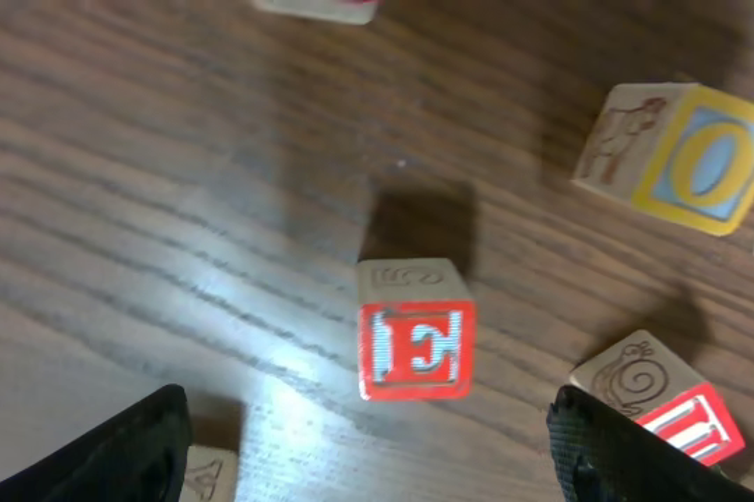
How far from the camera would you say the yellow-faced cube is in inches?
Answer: 4.1
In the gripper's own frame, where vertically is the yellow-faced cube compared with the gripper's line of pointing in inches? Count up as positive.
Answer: 1.9
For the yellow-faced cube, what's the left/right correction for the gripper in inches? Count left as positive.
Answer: -2.9
